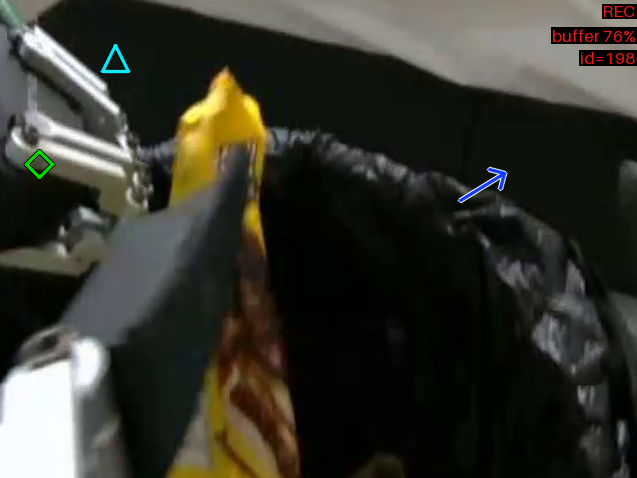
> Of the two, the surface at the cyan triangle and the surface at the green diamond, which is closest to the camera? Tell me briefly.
Looks like the surface at the green diamond.
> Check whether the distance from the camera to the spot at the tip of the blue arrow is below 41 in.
yes
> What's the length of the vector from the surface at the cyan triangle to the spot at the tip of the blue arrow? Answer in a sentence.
They're about 14.8 in apart.
